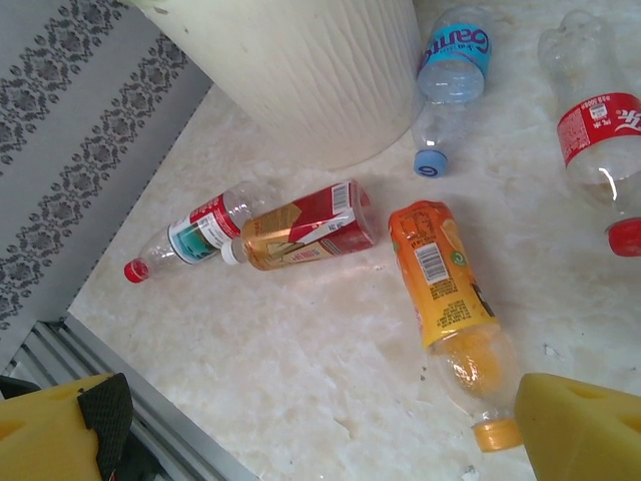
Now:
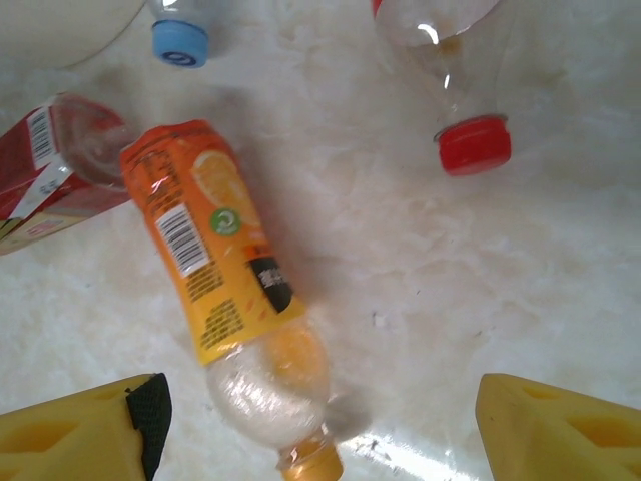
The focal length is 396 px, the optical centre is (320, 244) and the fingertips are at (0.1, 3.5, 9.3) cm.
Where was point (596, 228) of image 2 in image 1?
out of view
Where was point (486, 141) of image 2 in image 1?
out of view
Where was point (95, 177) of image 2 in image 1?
[362, 227]
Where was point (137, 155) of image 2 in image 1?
[407, 213]
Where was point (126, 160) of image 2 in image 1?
[399, 216]
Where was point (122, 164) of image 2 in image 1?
[394, 218]
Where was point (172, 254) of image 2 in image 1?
[423, 270]
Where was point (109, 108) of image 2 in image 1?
[367, 194]
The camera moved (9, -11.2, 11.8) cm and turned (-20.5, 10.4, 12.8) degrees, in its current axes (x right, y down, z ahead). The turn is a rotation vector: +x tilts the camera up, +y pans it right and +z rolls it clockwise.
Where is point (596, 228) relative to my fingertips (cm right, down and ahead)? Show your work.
Same point in image 1: out of view, so can't triangulate
Depth ≈ 18.7 cm
Right of the camera ≈ 13.2 cm
Down from the camera ≈ -0.8 cm
Offset = (right, down, depth) - fingertips = (13.2, -0.8, 18.7) - (0.1, 3.5, 9.3) = (13.1, -4.3, 9.4) cm
Between the fingers? no
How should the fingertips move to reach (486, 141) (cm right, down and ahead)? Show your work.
Same point in image 1: out of view, so can't triangulate
Depth ≈ 16.6 cm
Right of the camera = (x - centre x) × depth / focal length = (486 - 320) × 16.6 / 396 = 7.0 cm
Down from the camera = (y - centre y) × depth / focal length = (141 - 244) × 16.6 / 396 = -4.3 cm
Offset = (right, down, depth) - fingertips = (7.0, -4.3, 16.6) - (0.1, 3.5, 9.3) = (6.9, -7.8, 7.3) cm
Between the fingers? no
